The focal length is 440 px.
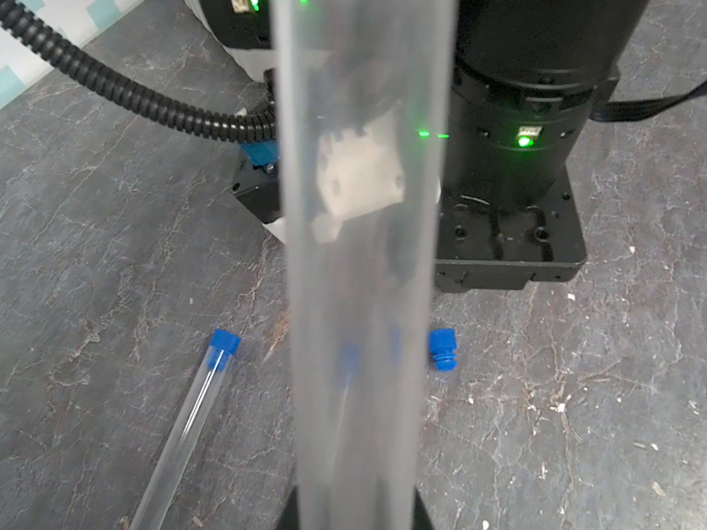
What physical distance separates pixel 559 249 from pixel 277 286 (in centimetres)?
17.6

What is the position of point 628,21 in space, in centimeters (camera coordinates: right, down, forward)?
(7.3, -6.1, 11.8)

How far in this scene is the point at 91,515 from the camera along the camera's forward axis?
0.239 metres

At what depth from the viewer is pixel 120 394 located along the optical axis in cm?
26.7

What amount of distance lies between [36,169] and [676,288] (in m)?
0.466

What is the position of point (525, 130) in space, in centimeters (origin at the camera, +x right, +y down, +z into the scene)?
(5.7, -4.2, 14.8)

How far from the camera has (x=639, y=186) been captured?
0.305 meters

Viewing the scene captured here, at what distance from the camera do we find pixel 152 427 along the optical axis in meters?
0.257

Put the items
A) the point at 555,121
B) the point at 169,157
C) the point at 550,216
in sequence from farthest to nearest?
1. the point at 169,157
2. the point at 550,216
3. the point at 555,121

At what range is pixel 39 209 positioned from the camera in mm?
335

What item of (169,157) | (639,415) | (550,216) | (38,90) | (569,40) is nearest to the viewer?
(569,40)

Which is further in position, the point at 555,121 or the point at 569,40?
the point at 555,121

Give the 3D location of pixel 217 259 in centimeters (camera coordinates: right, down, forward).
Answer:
(-9.3, -0.4, 30.3)

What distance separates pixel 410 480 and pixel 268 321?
0.225 meters

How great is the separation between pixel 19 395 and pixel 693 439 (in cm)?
38.4

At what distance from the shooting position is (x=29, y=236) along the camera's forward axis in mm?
325

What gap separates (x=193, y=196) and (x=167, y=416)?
149 millimetres

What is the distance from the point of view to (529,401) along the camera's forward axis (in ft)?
0.810

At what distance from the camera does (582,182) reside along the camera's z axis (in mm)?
310

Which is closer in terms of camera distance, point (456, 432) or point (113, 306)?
point (456, 432)

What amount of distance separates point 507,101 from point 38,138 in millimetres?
390

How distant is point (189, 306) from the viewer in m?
0.289

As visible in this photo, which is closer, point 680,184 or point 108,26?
point 680,184
